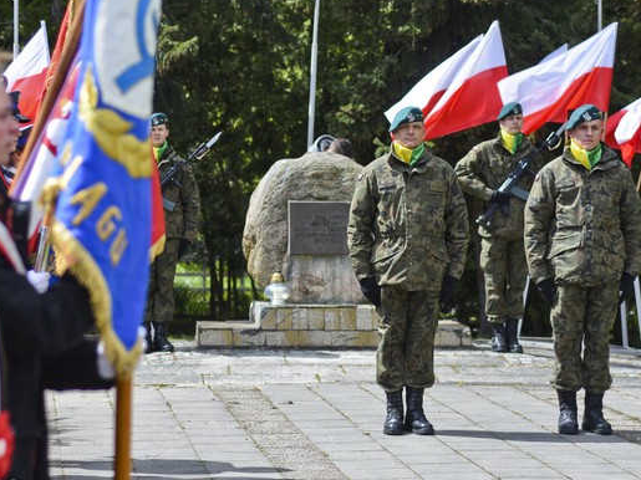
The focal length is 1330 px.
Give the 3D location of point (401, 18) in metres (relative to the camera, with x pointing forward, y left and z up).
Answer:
(20.24, -1.23, 3.38)

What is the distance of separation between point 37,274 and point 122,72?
26.1 inches

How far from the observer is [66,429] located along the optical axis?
8.76m

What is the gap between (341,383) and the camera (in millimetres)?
11012

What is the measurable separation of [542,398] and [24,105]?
5.03 metres

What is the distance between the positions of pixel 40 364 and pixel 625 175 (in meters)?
6.06

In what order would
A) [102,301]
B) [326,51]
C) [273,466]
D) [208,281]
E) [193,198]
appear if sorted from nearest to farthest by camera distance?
[102,301] < [273,466] < [193,198] < [326,51] < [208,281]

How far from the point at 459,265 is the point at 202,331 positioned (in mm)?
5012

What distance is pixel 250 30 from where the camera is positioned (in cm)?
2324

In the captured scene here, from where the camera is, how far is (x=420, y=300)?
8620 millimetres

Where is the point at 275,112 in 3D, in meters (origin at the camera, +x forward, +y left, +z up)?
(26.07, 0.88, 2.50)

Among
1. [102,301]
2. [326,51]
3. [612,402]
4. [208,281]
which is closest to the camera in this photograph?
[102,301]

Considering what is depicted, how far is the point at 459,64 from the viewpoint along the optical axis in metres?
13.3

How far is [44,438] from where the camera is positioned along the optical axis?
10.6ft

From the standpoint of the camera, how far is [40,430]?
3.16 meters

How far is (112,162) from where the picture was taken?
330 centimetres

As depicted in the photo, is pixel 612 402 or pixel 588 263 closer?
pixel 588 263

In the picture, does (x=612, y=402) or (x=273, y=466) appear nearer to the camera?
(x=273, y=466)

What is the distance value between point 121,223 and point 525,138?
1070 cm

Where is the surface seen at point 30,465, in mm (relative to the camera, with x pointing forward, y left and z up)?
(3146, 689, -537)

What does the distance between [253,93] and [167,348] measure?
13844 millimetres

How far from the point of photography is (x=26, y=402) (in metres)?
3.08
